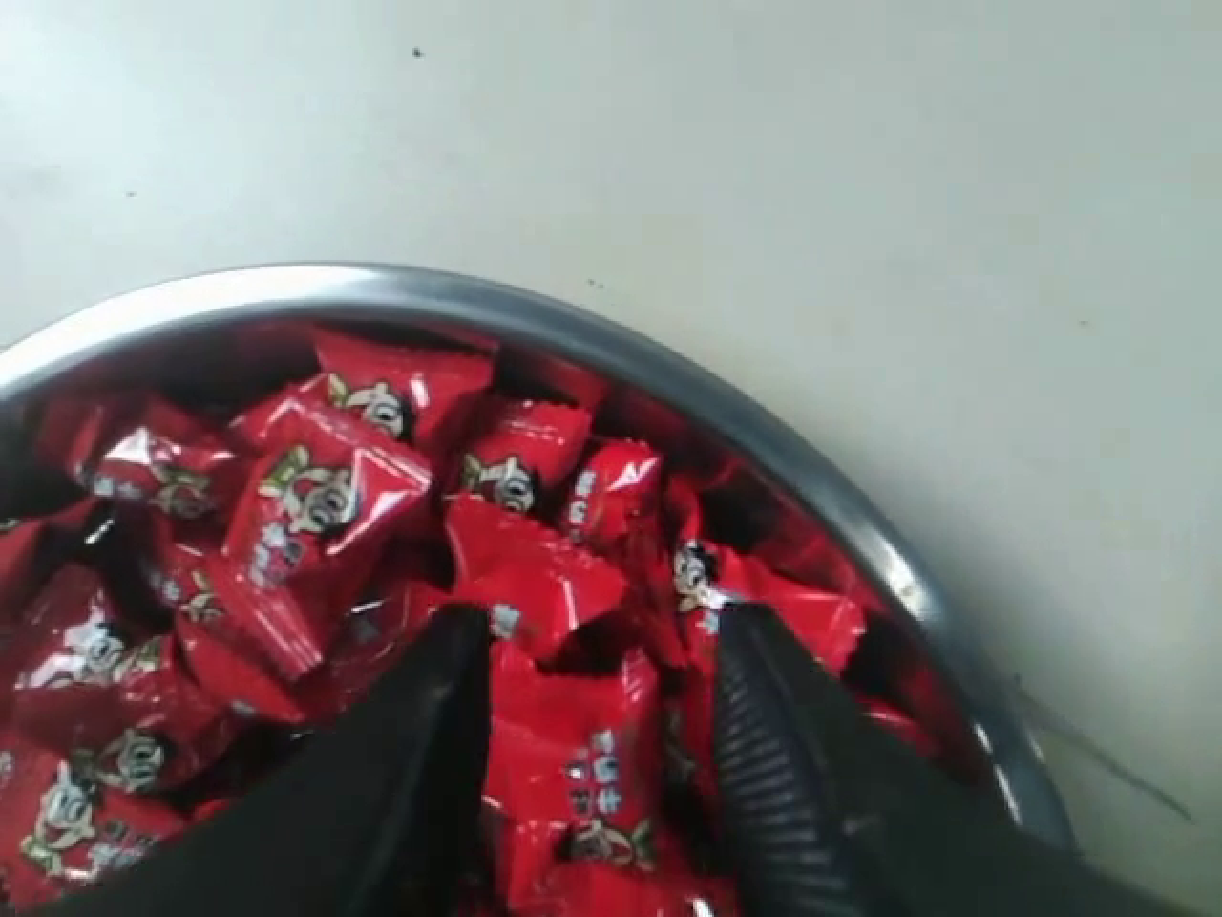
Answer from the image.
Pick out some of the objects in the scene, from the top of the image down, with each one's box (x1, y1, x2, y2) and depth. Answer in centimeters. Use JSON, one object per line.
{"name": "round metal bowl", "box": [0, 264, 1073, 848], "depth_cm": 15.6}
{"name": "red wrapped candy", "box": [313, 331, 493, 458], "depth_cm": 16.1}
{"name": "red wrapped candy", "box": [38, 395, 248, 520], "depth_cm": 16.0}
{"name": "red wrapped candy", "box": [212, 399, 432, 678], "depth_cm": 15.2}
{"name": "red wrapped candy", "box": [456, 401, 592, 514], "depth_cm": 16.6}
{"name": "red wrapped candy", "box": [559, 441, 663, 562], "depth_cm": 16.3}
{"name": "red wrapped candy", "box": [663, 476, 703, 543], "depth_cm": 17.1}
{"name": "red wrapped candy", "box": [447, 497, 626, 663], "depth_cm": 15.0}
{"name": "red wrapped candy", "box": [672, 539, 865, 672], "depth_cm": 16.2}
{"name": "red wrapped candy", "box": [8, 567, 235, 793], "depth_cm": 15.7}
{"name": "red wrapped candy", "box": [294, 581, 449, 722], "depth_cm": 16.7}
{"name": "red wrapped candy", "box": [485, 644, 672, 907], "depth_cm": 15.4}
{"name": "red wrapped candy", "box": [0, 732, 185, 909], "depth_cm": 16.1}

